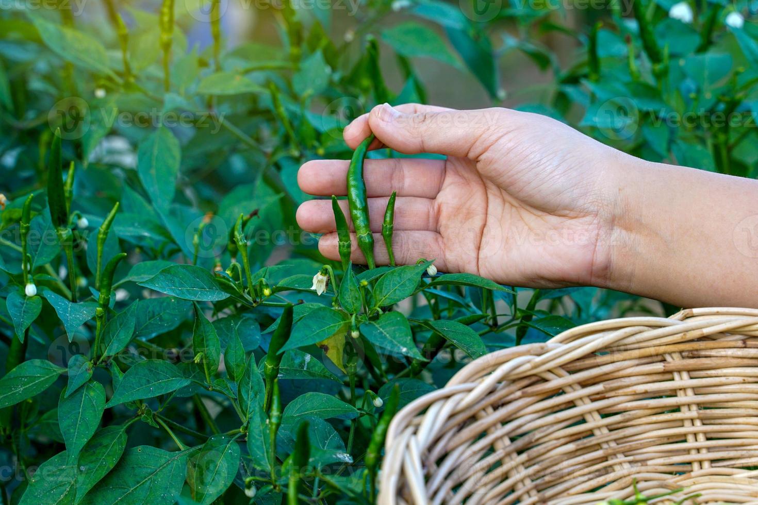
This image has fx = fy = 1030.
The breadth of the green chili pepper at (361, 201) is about 1.1 cm.
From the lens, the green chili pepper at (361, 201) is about 56.0 cm away.
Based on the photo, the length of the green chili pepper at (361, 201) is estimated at 6.9 cm.
